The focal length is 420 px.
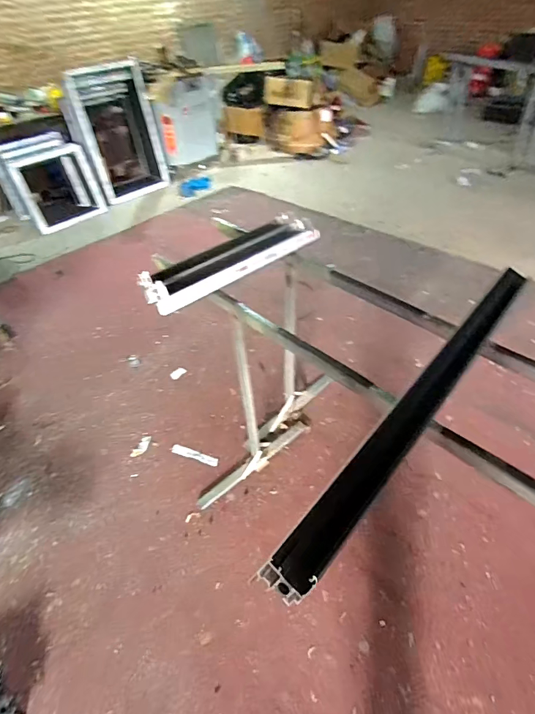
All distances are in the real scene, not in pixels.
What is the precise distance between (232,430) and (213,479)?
0.908ft

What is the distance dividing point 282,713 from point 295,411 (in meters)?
1.167

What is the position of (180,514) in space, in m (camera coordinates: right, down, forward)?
(-0.364, 0.663, 1.749)

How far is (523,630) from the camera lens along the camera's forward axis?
146.6 centimetres

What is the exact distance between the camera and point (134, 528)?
1722 mm

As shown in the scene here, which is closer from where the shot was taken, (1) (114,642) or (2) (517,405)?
(1) (114,642)

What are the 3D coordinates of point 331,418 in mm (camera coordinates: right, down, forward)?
(328, 315, 2130)

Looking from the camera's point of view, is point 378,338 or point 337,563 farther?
point 378,338

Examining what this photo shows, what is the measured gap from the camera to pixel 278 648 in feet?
4.479

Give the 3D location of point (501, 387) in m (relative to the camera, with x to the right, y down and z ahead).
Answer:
(1.186, 0.157, 2.110)

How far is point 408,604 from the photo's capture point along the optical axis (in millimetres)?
1473

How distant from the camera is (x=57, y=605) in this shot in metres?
1.526

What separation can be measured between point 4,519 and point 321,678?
149.3 cm

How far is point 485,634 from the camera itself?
1415 mm

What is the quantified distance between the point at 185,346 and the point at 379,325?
124.3 cm

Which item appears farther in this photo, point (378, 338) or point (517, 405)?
point (378, 338)

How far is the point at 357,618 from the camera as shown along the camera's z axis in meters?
1.438

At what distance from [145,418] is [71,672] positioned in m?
1.062

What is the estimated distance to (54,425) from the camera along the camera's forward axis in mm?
2074

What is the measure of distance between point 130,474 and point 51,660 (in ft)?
2.297

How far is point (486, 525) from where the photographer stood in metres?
1.702

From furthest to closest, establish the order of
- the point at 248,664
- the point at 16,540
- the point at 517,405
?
the point at 517,405 > the point at 16,540 > the point at 248,664

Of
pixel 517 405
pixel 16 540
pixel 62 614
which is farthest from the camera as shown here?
pixel 517 405
